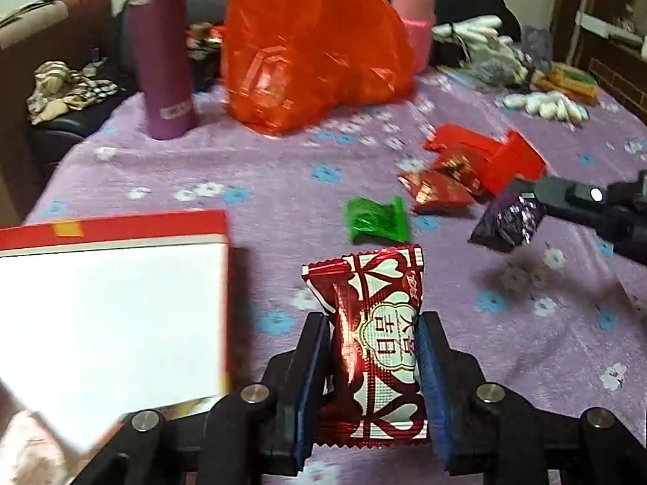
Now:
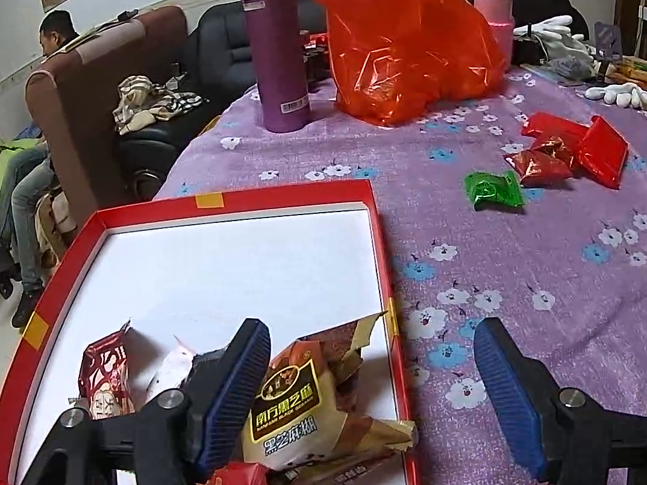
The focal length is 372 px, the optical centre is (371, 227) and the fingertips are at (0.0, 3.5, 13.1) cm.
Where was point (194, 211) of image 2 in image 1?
[54, 239]
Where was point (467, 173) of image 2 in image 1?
[350, 198]
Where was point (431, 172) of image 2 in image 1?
[309, 194]
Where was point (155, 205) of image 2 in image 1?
[21, 230]
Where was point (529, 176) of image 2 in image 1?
[422, 203]
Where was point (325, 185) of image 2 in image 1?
[180, 215]
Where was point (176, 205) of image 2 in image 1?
[38, 231]
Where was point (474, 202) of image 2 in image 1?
[352, 234]
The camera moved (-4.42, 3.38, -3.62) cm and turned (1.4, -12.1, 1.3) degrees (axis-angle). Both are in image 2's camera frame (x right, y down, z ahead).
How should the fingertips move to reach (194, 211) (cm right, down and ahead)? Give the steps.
Same point in image 1: (54, 239)
Lens distortion: too large to triangulate
Depth by eye ~ 29.4 cm
Right of the camera ~ -15.2 cm
Down from the camera ~ -1.3 cm
From the fingertips = (right, down, depth) - fingertips = (-15.2, -1.3, 29.4) - (0.0, 3.5, 13.1) = (-15.2, -4.8, 16.3) cm
Between the fingers? no
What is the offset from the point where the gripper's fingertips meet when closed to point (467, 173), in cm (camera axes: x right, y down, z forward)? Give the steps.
Same point in image 1: (350, 198)
Lens distortion: too large to triangulate
Depth by eye ~ 35.5 cm
Right of the camera ~ 9.5 cm
Down from the camera ~ -5.2 cm
From the fingertips = (right, down, depth) - fingertips = (9.5, -5.2, 35.5) - (0.0, 3.5, 13.1) = (9.5, -8.7, 22.4) cm
Between the fingers? no
